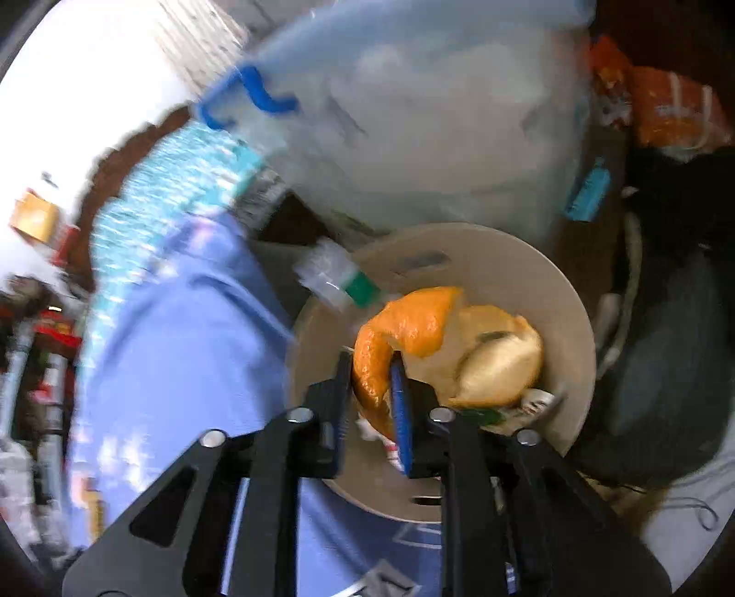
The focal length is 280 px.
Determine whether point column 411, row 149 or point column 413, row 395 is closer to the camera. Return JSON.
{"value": "point column 413, row 395"}

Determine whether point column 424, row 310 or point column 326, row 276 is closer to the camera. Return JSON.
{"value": "point column 424, row 310"}

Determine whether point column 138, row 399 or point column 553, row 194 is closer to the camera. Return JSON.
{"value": "point column 553, row 194"}

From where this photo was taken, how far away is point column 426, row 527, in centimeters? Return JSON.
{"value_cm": 15.3}

